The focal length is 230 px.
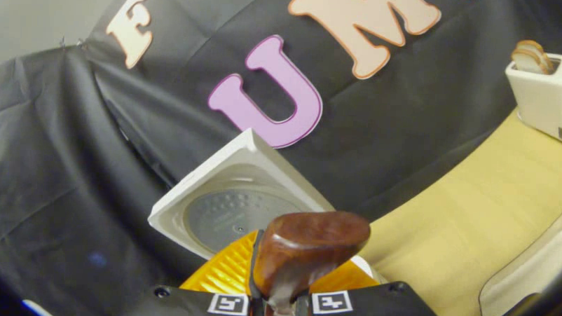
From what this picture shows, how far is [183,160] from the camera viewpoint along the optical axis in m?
0.606

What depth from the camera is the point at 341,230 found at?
6.3 cm

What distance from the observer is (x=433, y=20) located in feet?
1.294

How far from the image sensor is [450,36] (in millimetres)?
400

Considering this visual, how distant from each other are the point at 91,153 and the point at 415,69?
98.8cm

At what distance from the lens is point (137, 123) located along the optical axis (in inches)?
23.22

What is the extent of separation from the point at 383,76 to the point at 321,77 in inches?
6.45

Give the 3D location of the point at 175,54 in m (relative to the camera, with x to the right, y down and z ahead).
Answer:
(-0.316, -0.345, 0.549)

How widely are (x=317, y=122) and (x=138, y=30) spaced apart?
0.697m

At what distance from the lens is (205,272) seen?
0.095 m

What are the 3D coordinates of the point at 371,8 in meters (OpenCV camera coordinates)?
(0.238, -0.429, 0.422)

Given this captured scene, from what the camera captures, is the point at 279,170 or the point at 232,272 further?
the point at 279,170

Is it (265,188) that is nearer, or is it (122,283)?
(265,188)

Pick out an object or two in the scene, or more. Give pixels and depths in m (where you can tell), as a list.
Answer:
- spoon (300, 255): 0.060 m
- table (502, 196)
- toaster (548, 94)
- cooker lid (232, 203): 0.254 m

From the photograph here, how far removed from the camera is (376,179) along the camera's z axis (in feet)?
2.049

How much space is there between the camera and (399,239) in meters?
0.438

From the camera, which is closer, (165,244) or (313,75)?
(313,75)

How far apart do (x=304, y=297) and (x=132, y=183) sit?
2.190ft
